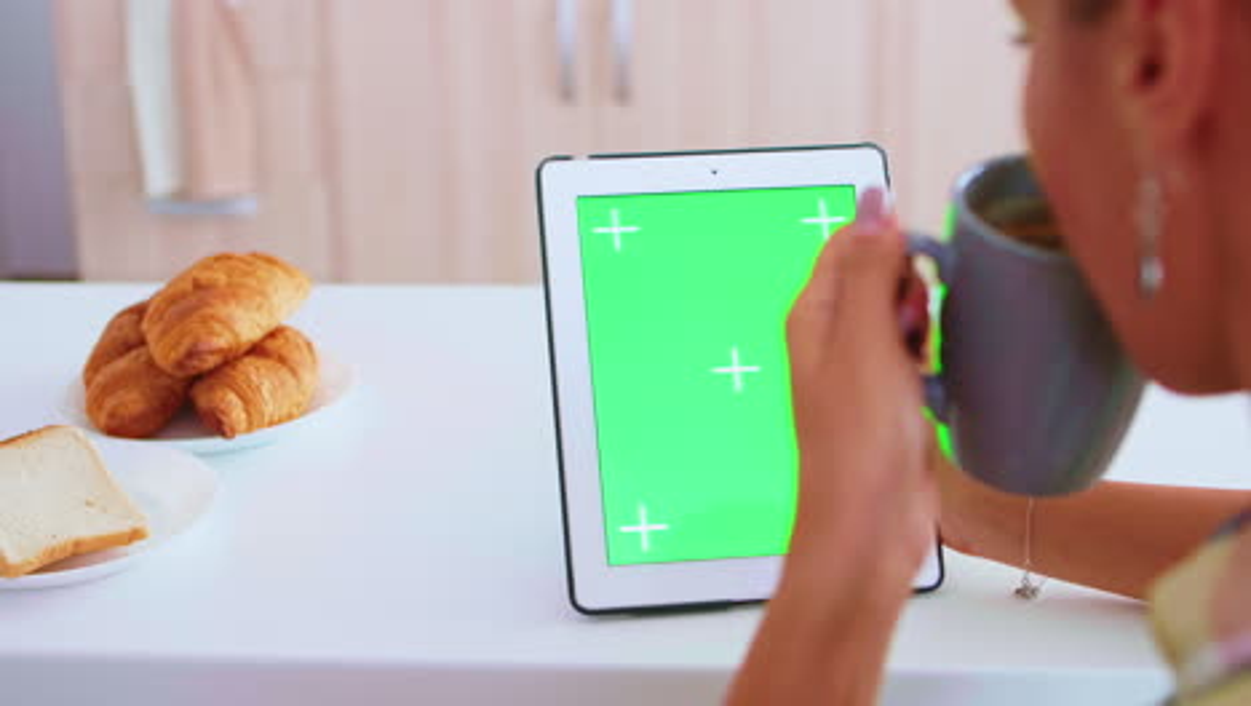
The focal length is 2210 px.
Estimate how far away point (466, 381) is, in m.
1.410
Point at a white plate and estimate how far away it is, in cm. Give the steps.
Position in the image: (212, 442)
Edges: (73, 423), (346, 394)
Apparent span = sqrt((346 - 73)^2 + (423 - 394)^2) = 275 px
Physical span: about 16.5 cm
Distance = focal length * physical span / apparent span = 2210 * 16.5 / 275 = 132.6 cm
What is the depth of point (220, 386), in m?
1.288
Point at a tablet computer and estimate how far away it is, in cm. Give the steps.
Position in the image: (682, 365)
Edges: (661, 605), (704, 156)
Apparent span = sqrt((704 - 661)^2 + (605 - 156)^2) = 451 px
Physical span: about 23.3 cm
Distance = focal length * physical span / apparent span = 2210 * 23.3 / 451 = 114.2 cm
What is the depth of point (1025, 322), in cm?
93.9
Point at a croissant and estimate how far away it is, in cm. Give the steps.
Position in the image: (220, 311)
Edges: (148, 346), (300, 271)
Apparent span = sqrt((300 - 148)^2 + (346 - 271)^2) = 169 px
Physical span: about 10.3 cm
Distance = focal length * physical span / apparent span = 2210 * 10.3 / 169 = 134.7 cm
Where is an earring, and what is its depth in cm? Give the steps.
Position in the image: (1150, 236)
Edges: (1150, 175), (1150, 298)
Apparent span = 298 - 175 = 123 px
Physical span: about 4.6 cm
Distance = focal length * physical span / apparent span = 2210 * 4.6 / 123 = 82.7 cm
